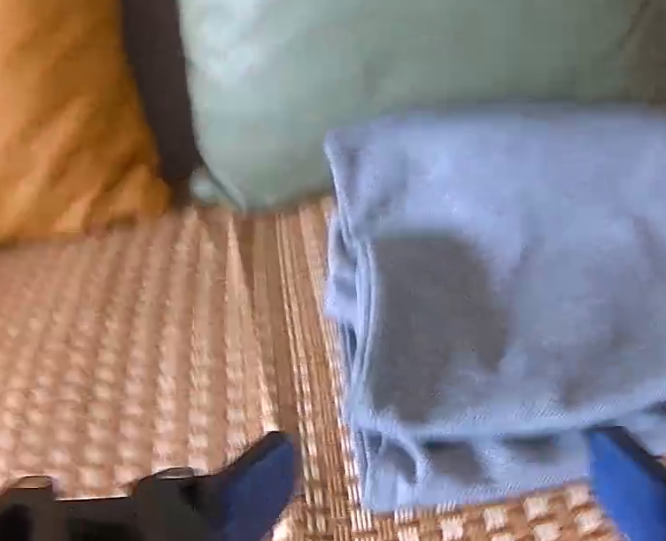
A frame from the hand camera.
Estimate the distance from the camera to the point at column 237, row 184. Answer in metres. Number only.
0.514
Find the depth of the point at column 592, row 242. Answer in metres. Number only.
0.339
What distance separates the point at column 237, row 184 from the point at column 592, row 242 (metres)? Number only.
0.283
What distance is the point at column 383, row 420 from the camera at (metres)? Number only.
0.280
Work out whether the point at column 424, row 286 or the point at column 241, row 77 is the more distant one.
point at column 241, row 77
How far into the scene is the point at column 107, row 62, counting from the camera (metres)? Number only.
0.481
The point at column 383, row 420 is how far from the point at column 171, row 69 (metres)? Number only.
0.357
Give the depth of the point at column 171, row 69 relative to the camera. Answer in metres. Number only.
0.508
